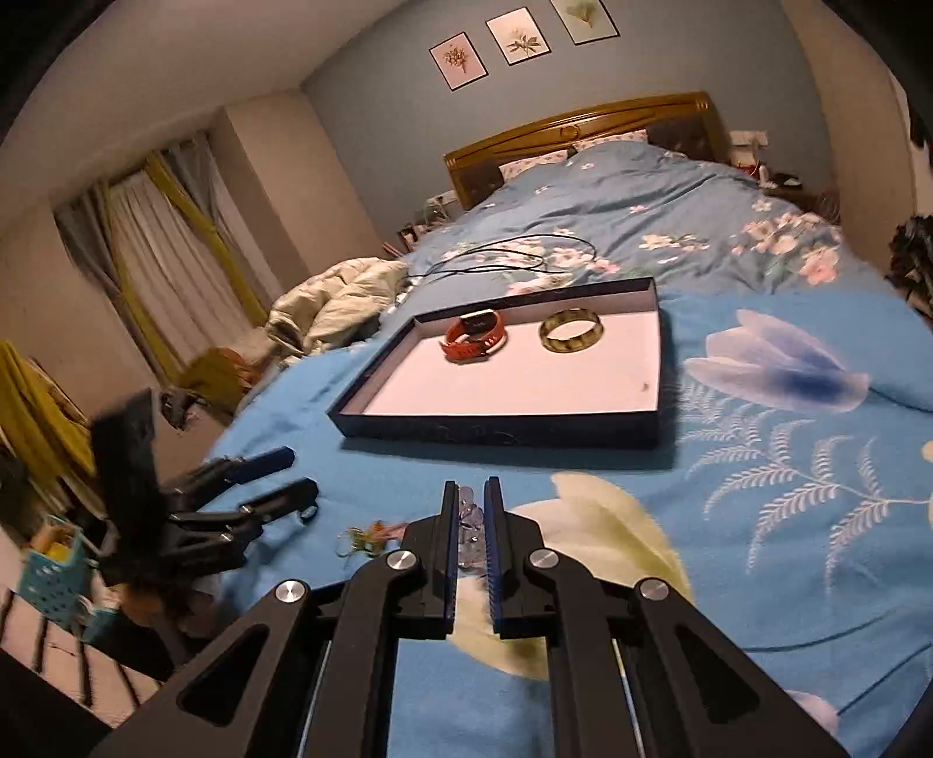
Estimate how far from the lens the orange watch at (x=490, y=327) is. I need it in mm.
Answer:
395 millimetres
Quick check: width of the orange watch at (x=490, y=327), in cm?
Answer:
7 centimetres
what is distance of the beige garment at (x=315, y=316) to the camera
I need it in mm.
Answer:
983 millimetres
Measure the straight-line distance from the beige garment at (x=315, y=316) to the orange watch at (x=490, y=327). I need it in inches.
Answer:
31 inches
